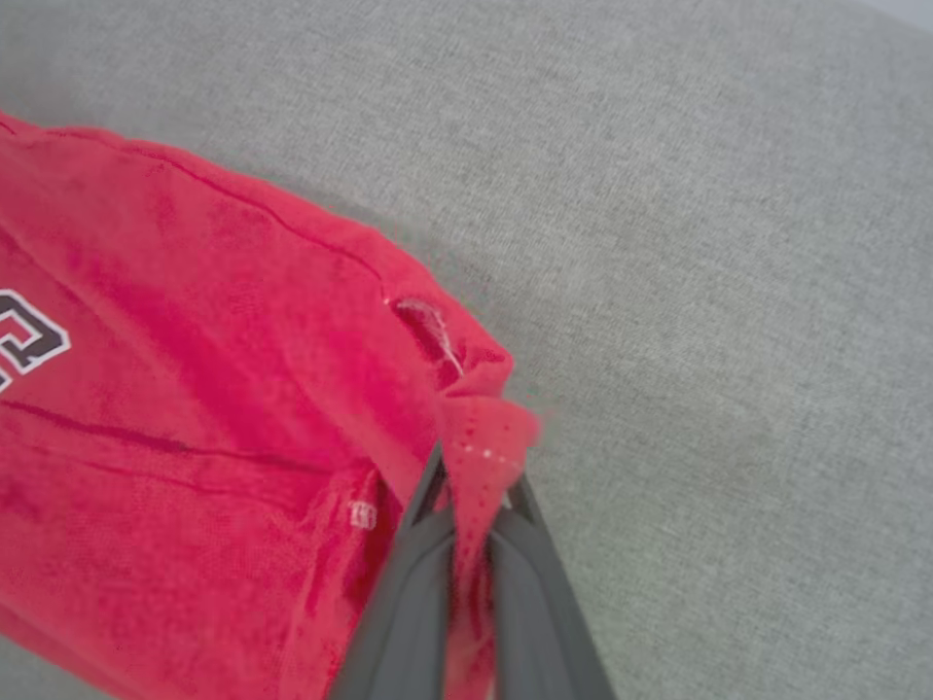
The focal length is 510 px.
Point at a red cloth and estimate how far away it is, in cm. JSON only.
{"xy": [163, 377], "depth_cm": 18.1}
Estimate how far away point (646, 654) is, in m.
0.173
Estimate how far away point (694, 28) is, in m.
0.228
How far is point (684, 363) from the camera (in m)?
0.190
